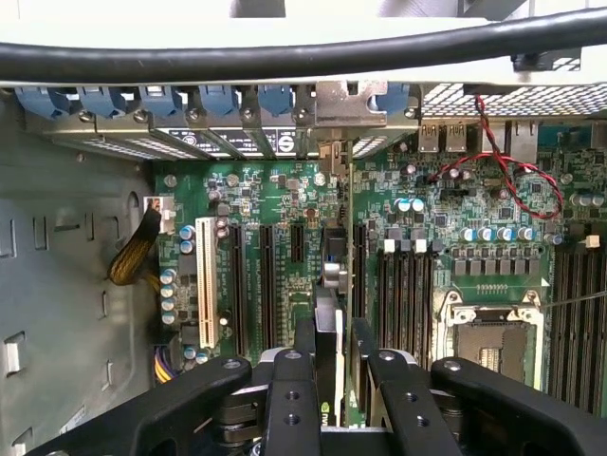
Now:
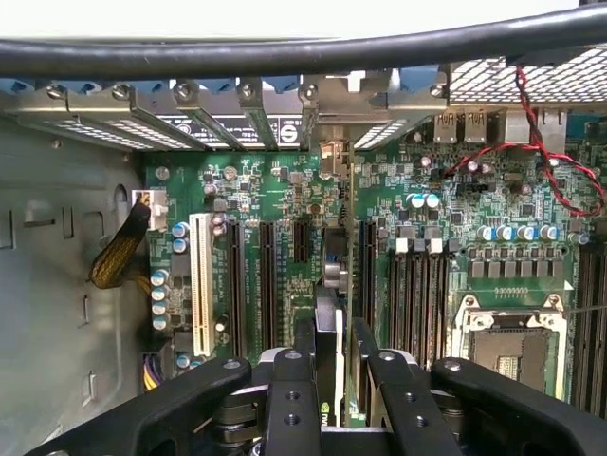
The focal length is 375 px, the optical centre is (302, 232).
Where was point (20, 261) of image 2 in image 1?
[52, 260]
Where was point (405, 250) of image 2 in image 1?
[392, 250]
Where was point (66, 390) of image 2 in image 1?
[88, 376]
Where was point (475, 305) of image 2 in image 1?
[458, 300]
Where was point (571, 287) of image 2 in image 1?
[547, 283]
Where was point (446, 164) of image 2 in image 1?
[430, 171]
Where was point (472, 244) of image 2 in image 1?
[455, 244]
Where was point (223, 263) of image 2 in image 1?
[226, 263]
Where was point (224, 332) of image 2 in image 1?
[227, 326]
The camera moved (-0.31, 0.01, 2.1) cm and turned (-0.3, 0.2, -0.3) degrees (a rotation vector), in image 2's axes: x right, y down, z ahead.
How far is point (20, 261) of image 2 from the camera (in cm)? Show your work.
Same point in image 1: (52, 260)
Lens distortion: small
Corrected for the turn = (52, 260) rotated by (0.3, -0.2, 0.3) degrees = (50, 257)
Disparity in x = 50 - 20 = 30 px
Pixels from centre = 50 - 302 = -252 px
Depth = (focal length * move right - pixels from centre * move ahead) / disparity = (375 * (-0.31) - (-252) * 2.1) / 30 = (-116.25 - (-529.2)) / 30 = 412.95 / 30 = 13.8 cm
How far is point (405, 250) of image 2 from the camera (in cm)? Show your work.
Same point in image 1: (392, 250)
Lens distortion: small
Corrected for the turn = (392, 250) rotated by (0.3, -0.2, 0.3) degrees = (391, 248)
Disparity in x = 391 - 405 = -14 px
Pixels from centre = 391 - 302 = 89 px
Depth = (focal length * move right - pixels from centre * move ahead) / disparity = (375 * (-0.31) - 89 * 2.1) / (-14) = (-116.25 - 186.9) / (-14) = -303.15 / (-14) = 21.7 cm
